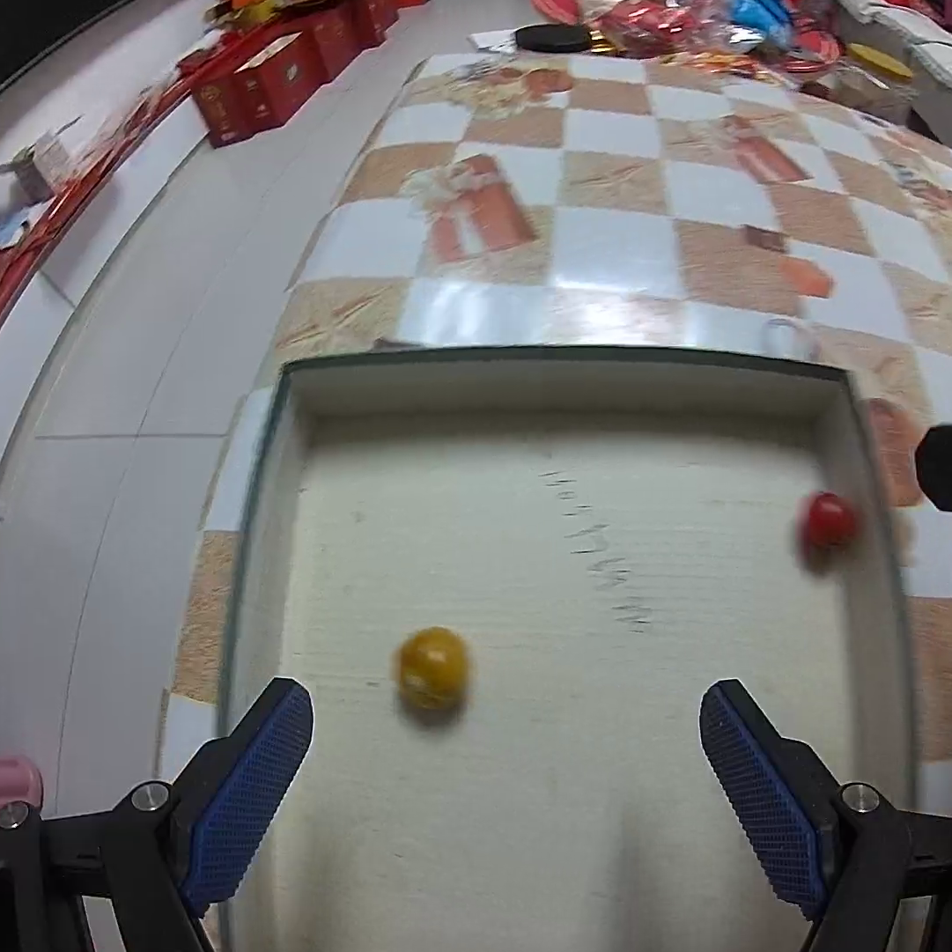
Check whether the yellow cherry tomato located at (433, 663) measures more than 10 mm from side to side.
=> yes
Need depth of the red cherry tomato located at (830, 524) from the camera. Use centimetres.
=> 16.4 cm
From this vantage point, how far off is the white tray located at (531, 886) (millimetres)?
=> 143 mm
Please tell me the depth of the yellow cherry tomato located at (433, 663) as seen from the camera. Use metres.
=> 0.151 m
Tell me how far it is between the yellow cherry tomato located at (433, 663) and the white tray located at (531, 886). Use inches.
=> 3.1 in
